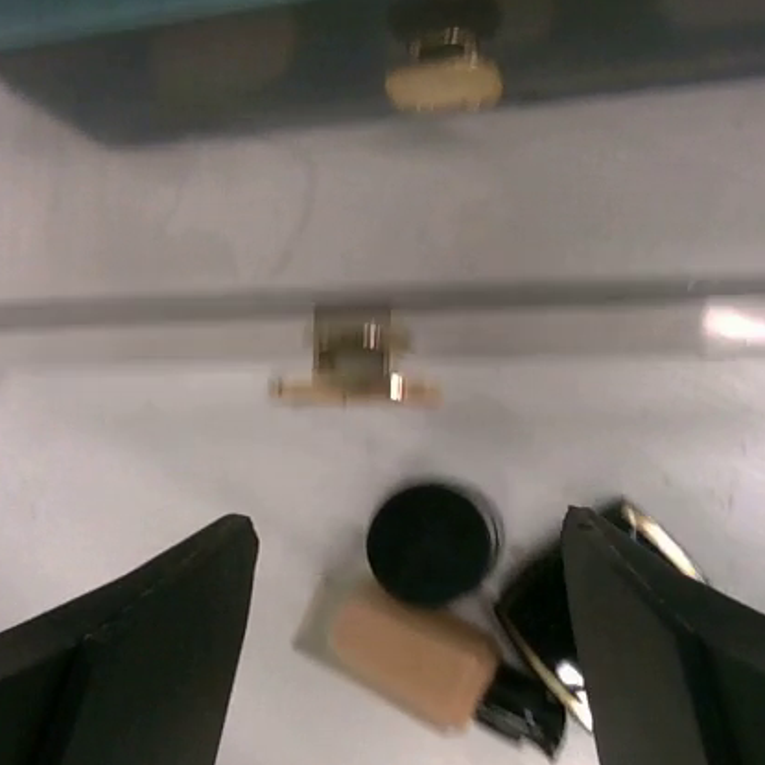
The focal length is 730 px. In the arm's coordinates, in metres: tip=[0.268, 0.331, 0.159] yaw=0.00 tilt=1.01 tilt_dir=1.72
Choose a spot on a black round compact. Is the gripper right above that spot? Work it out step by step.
Black round compact: pixel (435, 533)
Where the gripper would land: (491, 523)
Offset right in the picture ≈ -0.019 m
Offset up in the picture ≈ -0.003 m
Picture right, in the arm's axes = (cos(yaw), sin(yaw)) = (cos(0.00), sin(0.00)) = (1.000, 0.000)
Picture up, in the arm's axes = (-sin(yaw), cos(yaw)) = (0.000, 1.000)
Move = offset right × picture right + offset up × picture up = -0.019 × (1.000, 0.000) + (-0.003) × (0.000, 1.000) = (-0.019, -0.003) m
New position = tip + move = (0.268, 0.331) + (-0.019, -0.003) = (0.249, 0.328) m
Length of the move = √((-0.019)² + (-0.003)²) = 0.019 m
Lined up (within 0.02 m)? 0.019 < 0.02, so yes
